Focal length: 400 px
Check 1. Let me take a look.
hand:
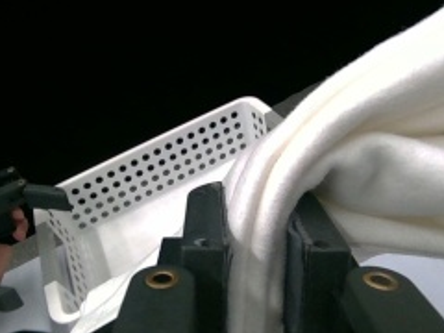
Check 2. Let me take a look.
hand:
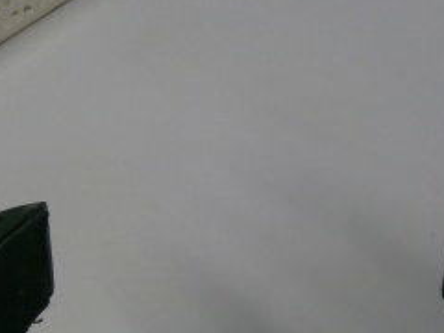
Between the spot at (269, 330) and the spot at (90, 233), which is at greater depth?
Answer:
The spot at (90, 233)
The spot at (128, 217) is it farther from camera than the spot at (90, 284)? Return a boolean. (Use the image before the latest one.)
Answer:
True
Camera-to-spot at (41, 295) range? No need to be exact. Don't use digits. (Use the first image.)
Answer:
Forty-one centimetres
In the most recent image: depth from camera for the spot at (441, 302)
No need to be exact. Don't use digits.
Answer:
Sixteen centimetres
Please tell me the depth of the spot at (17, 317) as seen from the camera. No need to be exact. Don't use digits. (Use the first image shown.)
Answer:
Forty centimetres
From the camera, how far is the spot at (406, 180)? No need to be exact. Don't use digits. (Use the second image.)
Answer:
Twenty centimetres
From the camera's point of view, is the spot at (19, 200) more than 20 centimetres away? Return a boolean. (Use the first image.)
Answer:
True
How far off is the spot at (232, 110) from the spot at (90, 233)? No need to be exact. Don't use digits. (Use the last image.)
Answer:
Twelve centimetres
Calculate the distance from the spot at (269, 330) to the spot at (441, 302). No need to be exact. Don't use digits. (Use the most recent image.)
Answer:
Seven centimetres
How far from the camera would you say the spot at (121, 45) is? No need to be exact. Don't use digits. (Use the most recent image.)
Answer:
Thirty-five centimetres
